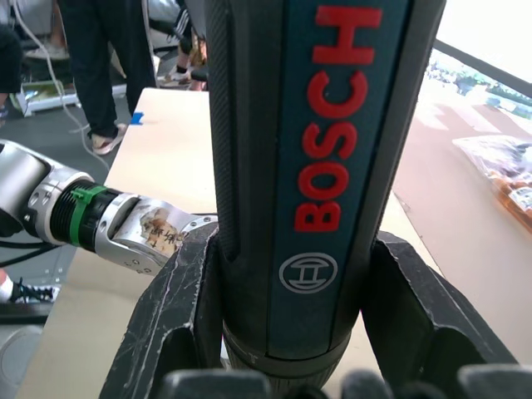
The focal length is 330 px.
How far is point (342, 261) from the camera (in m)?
0.066
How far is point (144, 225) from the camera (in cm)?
26.1
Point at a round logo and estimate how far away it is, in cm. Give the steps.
Location: (307, 273)
Endpoints: (279, 273), (336, 273)
Span in pixels = 336 - 279 = 57 px
Actual span ≈ 1.2 cm
Depth = focal length × actual span / span in pixels = 330 × 1.2 / 57 = 6.9 cm
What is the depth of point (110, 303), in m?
0.298
